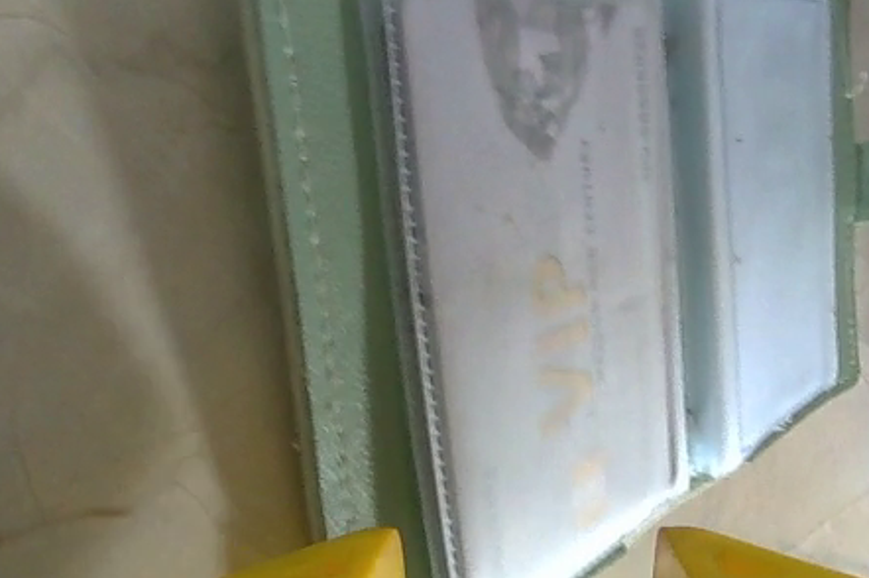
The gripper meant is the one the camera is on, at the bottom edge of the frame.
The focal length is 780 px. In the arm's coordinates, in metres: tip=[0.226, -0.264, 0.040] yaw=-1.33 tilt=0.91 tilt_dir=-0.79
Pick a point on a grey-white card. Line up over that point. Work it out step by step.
Grey-white card: at (533, 295)
Spot straight below the gripper: (453, 543)
Offset right in the image ≈ 0.014 m
Offset up in the image ≈ 0.033 m
Image right, in the arm's axes = (cos(yaw), sin(yaw)) = (cos(-1.33), sin(-1.33)) = (0.238, -0.971)
Image up, in the arm's axes = (-sin(yaw), cos(yaw)) = (0.971, 0.238)
Move = offset right × image right + offset up × image up = 0.014 × (0.238, -0.971) + 0.033 × (0.971, 0.238) = (0.035, -0.006) m
Target = tip + move = (0.226, -0.264) + (0.035, -0.006) = (0.261, -0.270) m
Distance to move = √(0.035² + (-0.006)²) = 0.036 m
Lined up before moving (within 0.02 m)? 0.036 ≥ 0.02, so no
